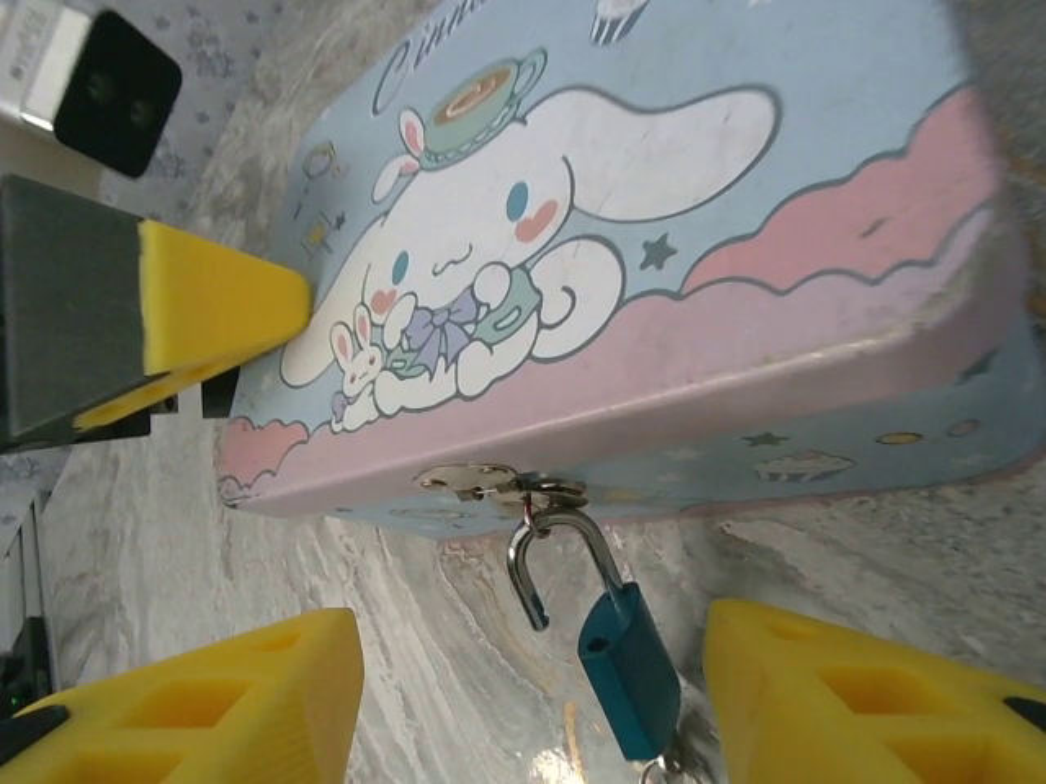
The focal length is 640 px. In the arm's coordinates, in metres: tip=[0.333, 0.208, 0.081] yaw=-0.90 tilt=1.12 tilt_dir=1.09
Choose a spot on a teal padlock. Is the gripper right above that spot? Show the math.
Teal padlock: pixel (630, 673)
Where the gripper would land: (640, 651)
Offset right in the picture ≈ -0.005 m
Offset up in the picture ≈ -0.003 m
Picture right, in the arm's axes = (cos(yaw), sin(yaw)) = (cos(-0.90), sin(-0.90)) = (0.622, -0.783)
Picture up, in the arm's axes = (-sin(yaw), cos(yaw)) = (0.783, 0.622)
Move = offset right × picture right + offset up × picture up = -0.005 × (0.622, -0.783) + (-0.003) × (0.783, 0.622) = (-0.005, 0.002) m
Target = tip + move = (0.333, 0.208) + (-0.005, 0.002) = (0.328, 0.210) m
Length of the move = √((-0.005)² + 0.002²) = 0.005 m
Lined up (within 0.02 m)? 0.005 < 0.02, so yes
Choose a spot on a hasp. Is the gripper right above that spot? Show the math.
Hasp: pixel (487, 481)
Where the gripper would land: (640, 651)
Offset right in the picture ≈ -0.010 m
Offset up in the picture ≈ 0.027 m
Picture right, in the arm's axes = (cos(yaw), sin(yaw)) = (cos(-0.90), sin(-0.90)) = (0.622, -0.783)
Picture up, in the arm's axes = (-sin(yaw), cos(yaw)) = (0.783, 0.622)
Move = offset right × picture right + offset up × picture up = -0.010 × (0.622, -0.783) + 0.027 × (0.783, 0.622) = (0.015, 0.025) m
Target = tip + move = (0.333, 0.208) + (0.015, 0.025) = (0.348, 0.233) m
Length of the move = √(0.015² + 0.025²) = 0.029 m
Lined up (within 0.02 m)? 0.029 ≥ 0.02, so no
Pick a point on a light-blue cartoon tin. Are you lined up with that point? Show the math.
Light-blue cartoon tin: pixel (687, 196)
Where the gripper would land: (640, 651)
Offset right in the picture ≈ 0.041 m
Offset up in the picture ≈ 0.048 m
Picture right, in the arm's axes = (cos(yaw), sin(yaw)) = (cos(-0.90), sin(-0.90)) = (0.622, -0.783)
Picture up, in the arm's axes = (-sin(yaw), cos(yaw)) = (0.783, 0.622)
Move = offset right × picture right + offset up × picture up = 0.041 × (0.622, -0.783) + 0.048 × (0.783, 0.622) = (0.063, -0.002) m
Target = tip + move = (0.333, 0.208) + (0.063, -0.002) = (0.396, 0.206) m
Length of the move = √(0.063² + (-0.002)²) = 0.063 m
Lined up (within 0.02 m)? 0.063 ≥ 0.02, so no
